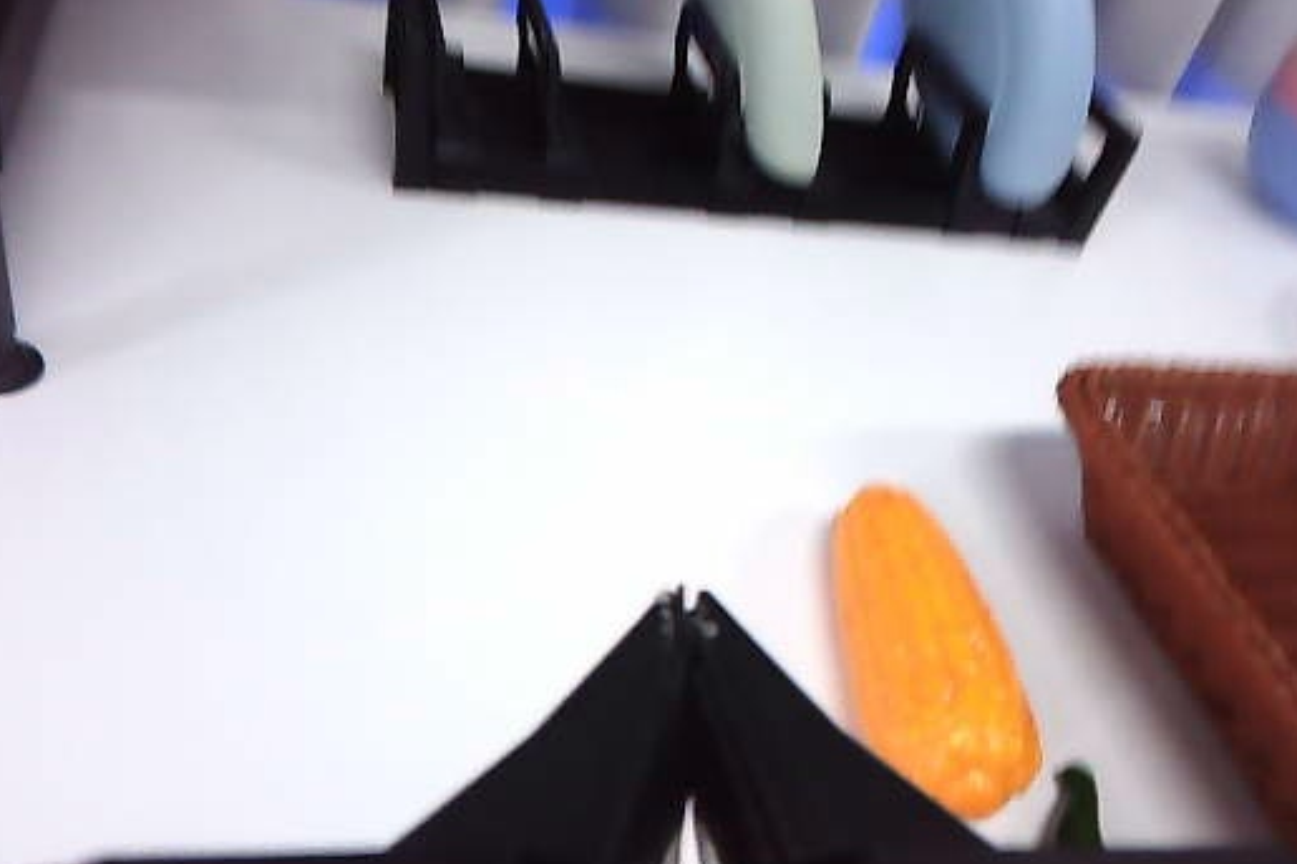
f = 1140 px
Query: Ranking the basket and the corn by distance from the camera, which comes out farther?
Result: the basket
Query: Can I get the width of the corn?
Result: 5.6cm
Query: What's the spatial distance between the basket at pixel (1273, 552) and the corn at pixel (933, 648)?
Result: 21.3cm
